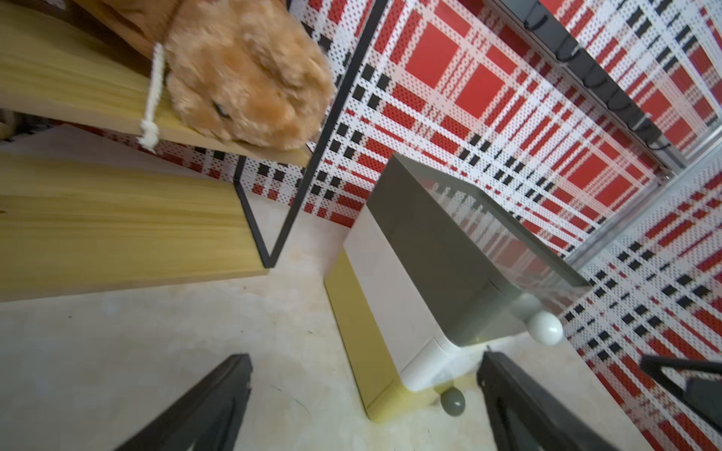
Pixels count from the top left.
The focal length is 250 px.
What's farther from the viewpoint: the point at column 349, row 127 or the point at column 423, row 385?
point at column 349, row 127
the point at column 150, row 351 further from lens than the point at column 143, row 51
Yes.
Distance from camera to the point at column 321, row 434: does it exceed 530 millimeters?
No.
Estimate depth: the point at column 66, row 354. In mm, please. A rough figure will do. Number only.
205
Any idea how far the point at column 349, row 127 is from the point at column 66, row 354? In mm, please. A rough figure will do. Number only.
443
Find the real distance, not the image one, between the point at column 143, row 51 and the point at column 72, row 405. In mm, please. A rough figure will do. Number only.
253
Where along the depth axis is the point at column 72, row 405, counting from the camera? In mm, please. A rough figure will do. Number only.
187
